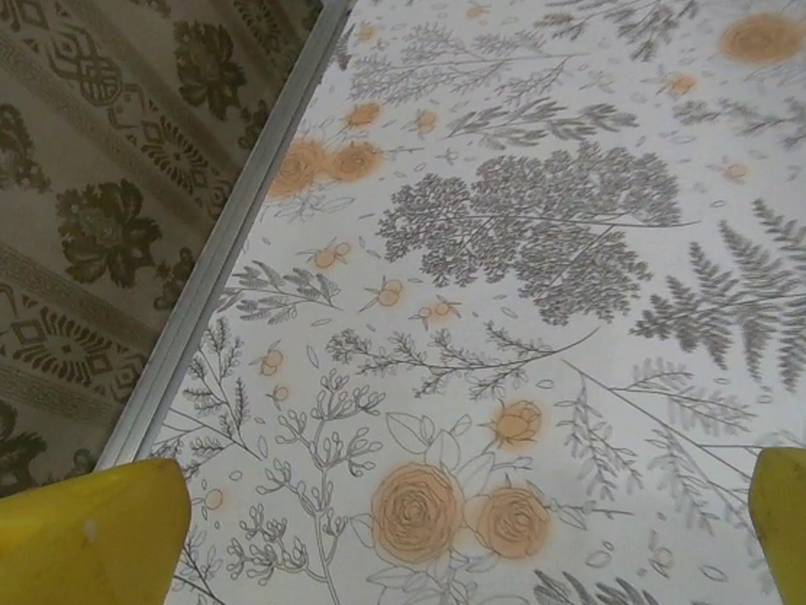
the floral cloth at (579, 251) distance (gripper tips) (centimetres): 19.5
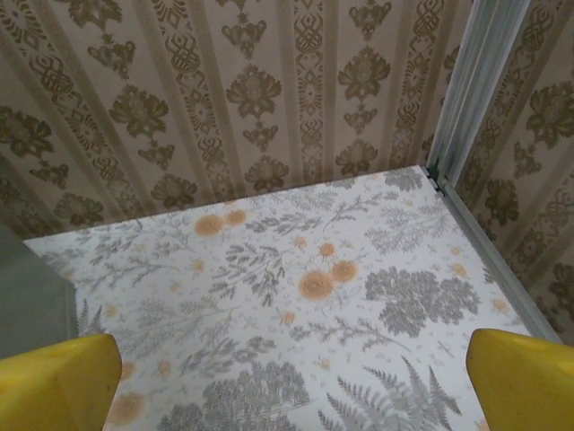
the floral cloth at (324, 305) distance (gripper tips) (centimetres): 33.3
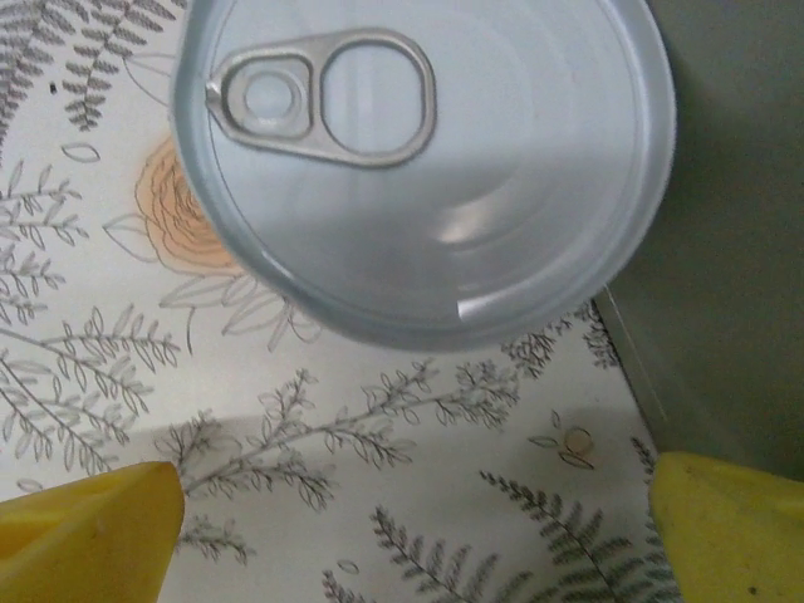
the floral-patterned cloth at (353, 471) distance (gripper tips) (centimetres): 3.6
